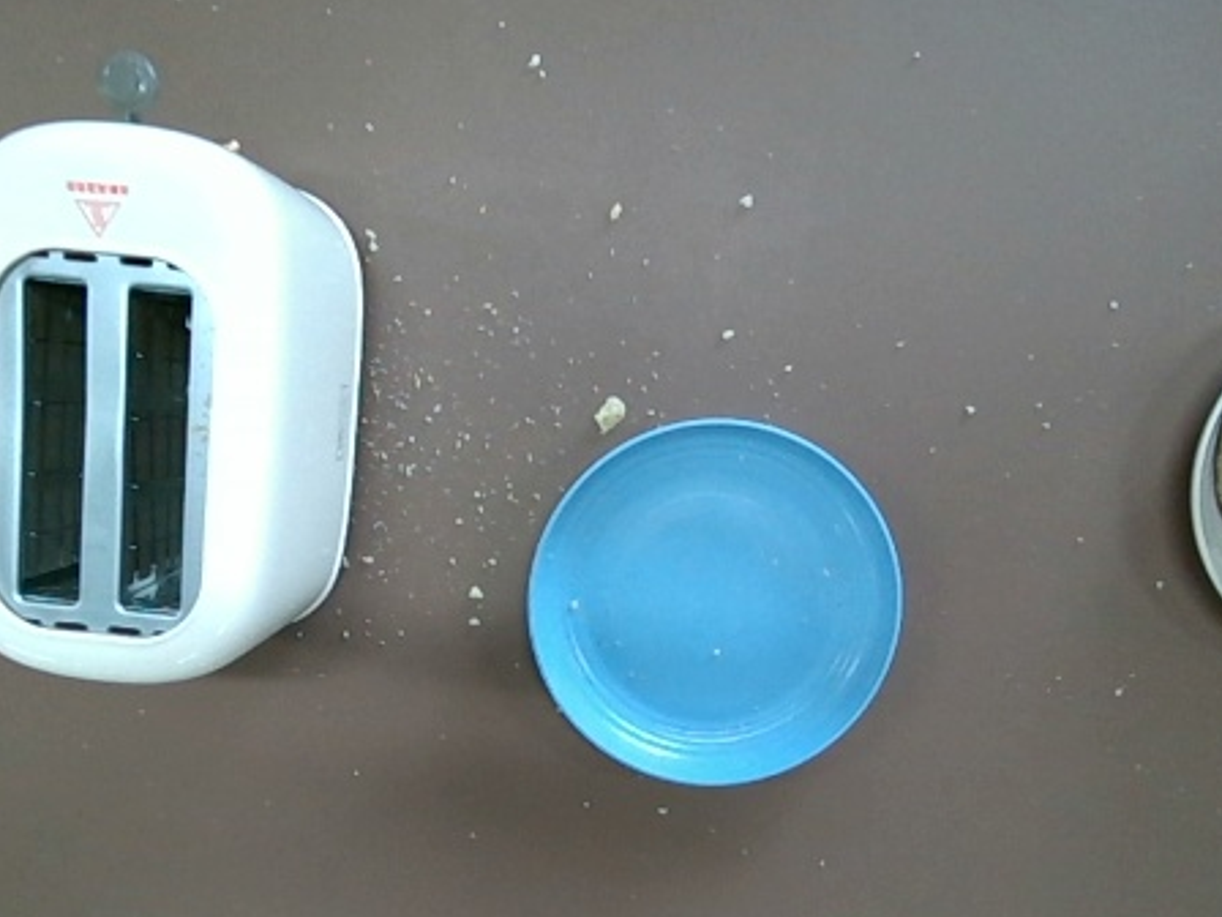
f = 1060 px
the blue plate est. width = 19.7 centimetres.
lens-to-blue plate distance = 57.4 centimetres.
